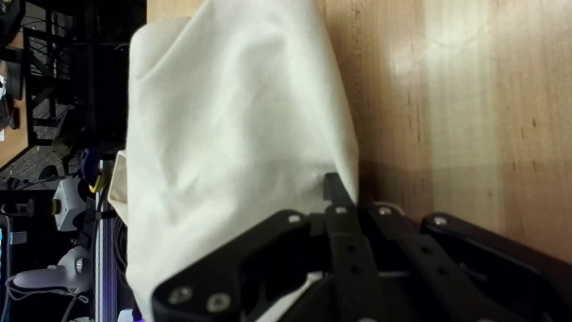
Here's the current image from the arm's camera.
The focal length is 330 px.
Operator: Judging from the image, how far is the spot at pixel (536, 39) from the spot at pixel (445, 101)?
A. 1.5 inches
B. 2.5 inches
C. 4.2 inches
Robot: A. 1.5 inches
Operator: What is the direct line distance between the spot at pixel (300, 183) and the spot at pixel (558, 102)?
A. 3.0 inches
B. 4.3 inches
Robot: B. 4.3 inches
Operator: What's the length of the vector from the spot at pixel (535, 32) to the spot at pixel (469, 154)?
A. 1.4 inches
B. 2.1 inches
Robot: B. 2.1 inches
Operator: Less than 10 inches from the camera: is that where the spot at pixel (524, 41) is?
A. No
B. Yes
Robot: B. Yes
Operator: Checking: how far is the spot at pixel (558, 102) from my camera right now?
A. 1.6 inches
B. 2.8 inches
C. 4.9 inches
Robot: C. 4.9 inches
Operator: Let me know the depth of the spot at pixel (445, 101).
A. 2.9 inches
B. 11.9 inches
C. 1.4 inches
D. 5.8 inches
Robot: D. 5.8 inches
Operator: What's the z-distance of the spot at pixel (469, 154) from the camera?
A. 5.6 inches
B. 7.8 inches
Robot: A. 5.6 inches
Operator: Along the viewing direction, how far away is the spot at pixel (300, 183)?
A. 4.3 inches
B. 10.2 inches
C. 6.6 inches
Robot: C. 6.6 inches
